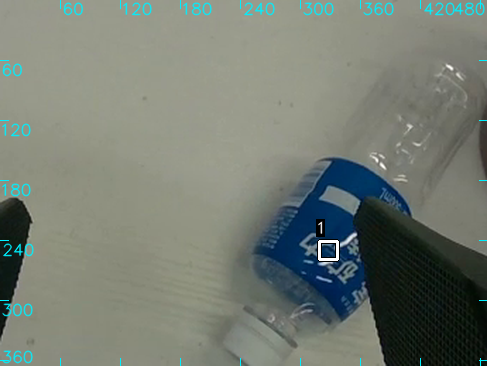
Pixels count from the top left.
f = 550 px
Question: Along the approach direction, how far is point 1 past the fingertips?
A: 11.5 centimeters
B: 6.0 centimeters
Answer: B

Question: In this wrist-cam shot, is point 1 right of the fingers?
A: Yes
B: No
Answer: A

